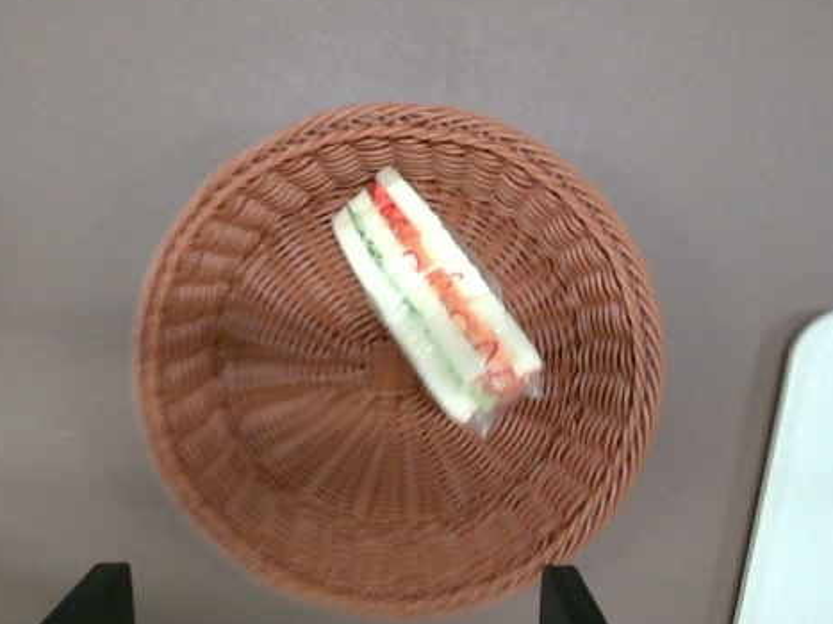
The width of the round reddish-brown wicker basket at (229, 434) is 29.1 centimetres.
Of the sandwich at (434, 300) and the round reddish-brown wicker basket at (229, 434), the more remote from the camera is the round reddish-brown wicker basket.
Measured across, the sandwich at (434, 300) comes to 5.2 centimetres.
